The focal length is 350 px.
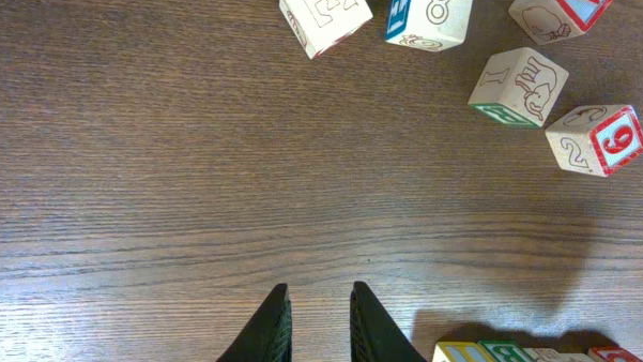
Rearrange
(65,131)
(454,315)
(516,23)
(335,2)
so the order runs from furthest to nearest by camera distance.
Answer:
1. (454,315)
2. (516,23)
3. (65,131)
4. (335,2)

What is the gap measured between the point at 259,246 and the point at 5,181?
13.1cm

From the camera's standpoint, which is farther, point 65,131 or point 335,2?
point 65,131

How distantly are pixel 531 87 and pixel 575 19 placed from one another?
39 millimetres

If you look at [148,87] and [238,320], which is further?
[238,320]

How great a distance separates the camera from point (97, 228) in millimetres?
184

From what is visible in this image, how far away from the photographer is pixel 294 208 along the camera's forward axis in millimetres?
198

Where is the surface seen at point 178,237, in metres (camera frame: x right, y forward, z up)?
(-0.079, 0.191, -0.031)

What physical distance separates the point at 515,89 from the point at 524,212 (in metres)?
0.09

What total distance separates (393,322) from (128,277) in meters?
0.17

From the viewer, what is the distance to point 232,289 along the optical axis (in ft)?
0.66

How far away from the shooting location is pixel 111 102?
0.571 ft

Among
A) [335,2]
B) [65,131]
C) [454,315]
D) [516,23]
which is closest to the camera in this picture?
[335,2]

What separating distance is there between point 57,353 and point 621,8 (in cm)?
38.5

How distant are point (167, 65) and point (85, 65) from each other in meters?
0.04

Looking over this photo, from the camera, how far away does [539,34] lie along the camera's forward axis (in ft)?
0.63

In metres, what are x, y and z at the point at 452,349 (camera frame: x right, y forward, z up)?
(0.084, 0.223, -0.109)

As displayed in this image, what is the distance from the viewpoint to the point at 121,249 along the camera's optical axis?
0.19 metres

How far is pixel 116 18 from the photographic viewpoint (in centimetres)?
16.8

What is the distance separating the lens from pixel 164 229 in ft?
0.62

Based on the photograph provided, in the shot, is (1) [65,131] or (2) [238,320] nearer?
(1) [65,131]

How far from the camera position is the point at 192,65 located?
0.18m

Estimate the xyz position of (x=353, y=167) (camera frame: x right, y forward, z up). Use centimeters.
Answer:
(1.8, 19.9, 0.8)
